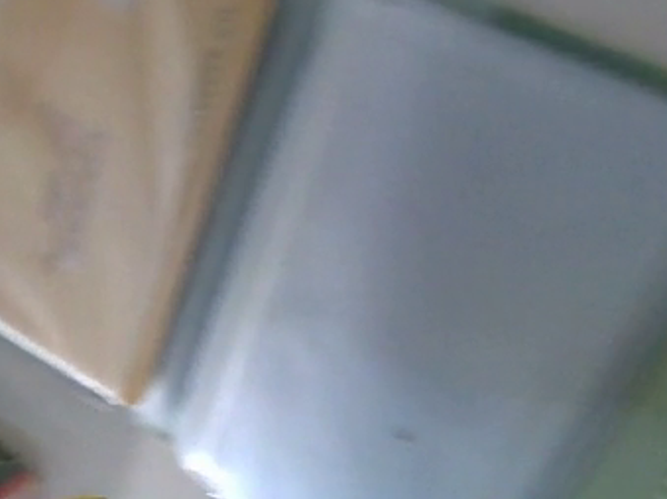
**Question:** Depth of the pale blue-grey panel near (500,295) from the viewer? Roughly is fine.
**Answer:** It's about 13 cm away.

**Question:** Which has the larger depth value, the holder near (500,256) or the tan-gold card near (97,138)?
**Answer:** The tan-gold card.

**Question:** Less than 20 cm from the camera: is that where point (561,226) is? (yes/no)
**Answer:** Yes

